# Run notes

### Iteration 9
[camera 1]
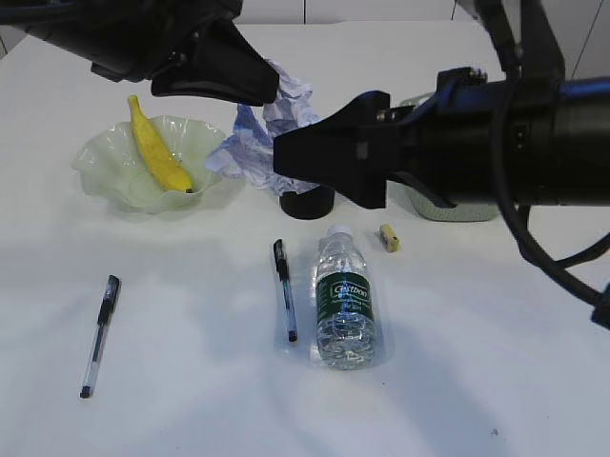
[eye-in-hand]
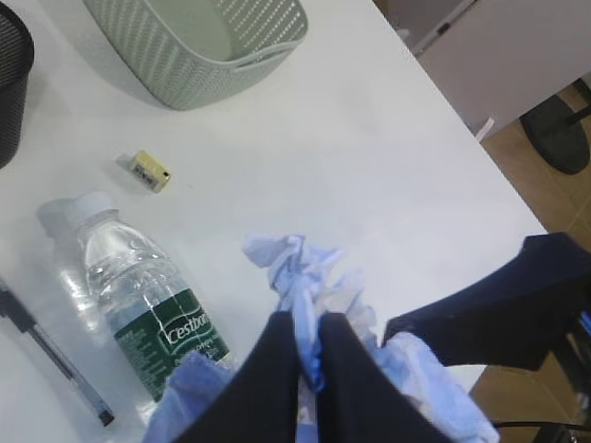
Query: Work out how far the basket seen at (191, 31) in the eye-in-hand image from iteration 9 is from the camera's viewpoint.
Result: around 52.8 cm
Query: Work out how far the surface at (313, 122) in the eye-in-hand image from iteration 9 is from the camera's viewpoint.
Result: around 57.0 cm

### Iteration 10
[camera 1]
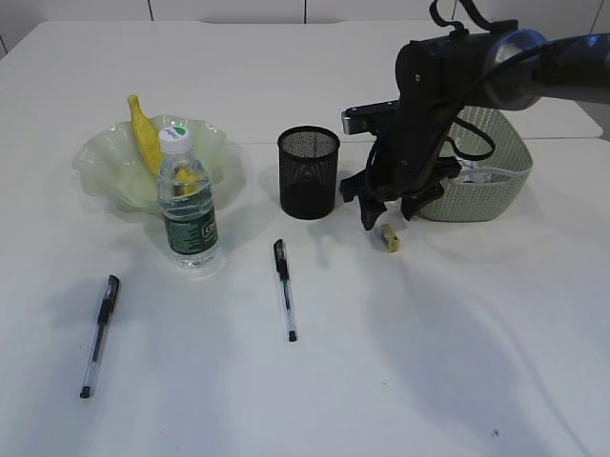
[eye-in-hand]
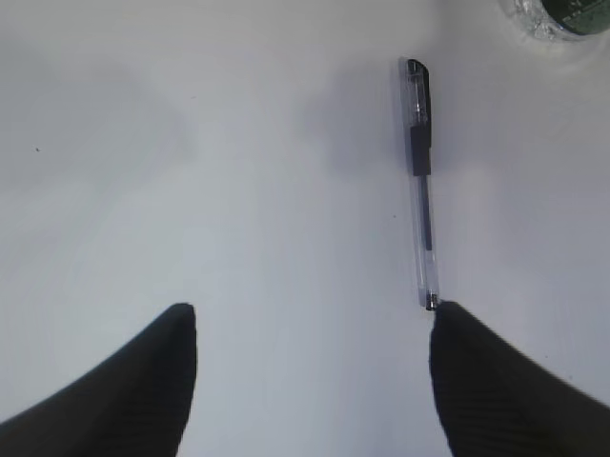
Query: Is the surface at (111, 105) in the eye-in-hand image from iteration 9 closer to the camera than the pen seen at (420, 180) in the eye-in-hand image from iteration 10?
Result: no
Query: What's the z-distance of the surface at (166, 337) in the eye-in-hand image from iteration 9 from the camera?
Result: around 34.2 cm
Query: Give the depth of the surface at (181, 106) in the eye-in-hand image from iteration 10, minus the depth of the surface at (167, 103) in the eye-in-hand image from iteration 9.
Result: -20.5 cm
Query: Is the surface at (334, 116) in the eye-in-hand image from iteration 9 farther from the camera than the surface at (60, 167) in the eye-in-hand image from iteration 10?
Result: yes
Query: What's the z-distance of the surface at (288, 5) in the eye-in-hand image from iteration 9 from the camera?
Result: around 50.0 cm
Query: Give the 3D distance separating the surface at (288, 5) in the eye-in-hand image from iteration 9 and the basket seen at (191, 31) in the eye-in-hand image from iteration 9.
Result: around 10.3 cm
